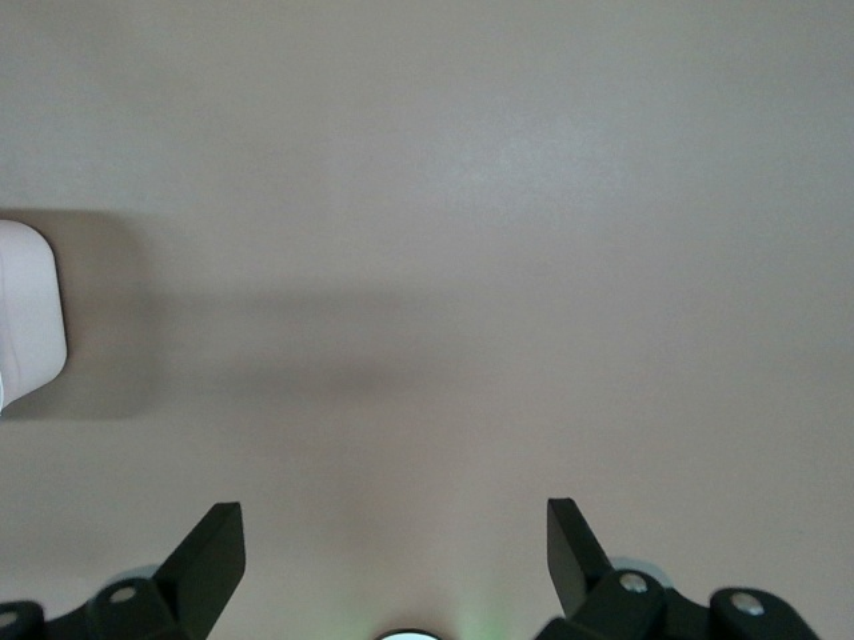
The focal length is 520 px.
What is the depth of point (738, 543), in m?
0.672
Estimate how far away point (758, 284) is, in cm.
60.1
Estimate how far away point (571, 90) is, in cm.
56.2
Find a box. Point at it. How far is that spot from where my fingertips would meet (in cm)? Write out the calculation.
Where the fingertips would meet: at (396, 509), depth ≈ 16.4 cm
Box: at (26, 312), depth ≈ 54.0 cm
Ahead = object depth - fingertip depth = 54.0 - 16.4 = 37.6 cm
Right of the fingertips ≈ -41.6 cm
Down from the fingertips ≈ -7.0 cm
Total distance = √(ahead² + right² + down²) = √(37.6² + (-41.6)² + (-7.0)²) = 56.5 cm
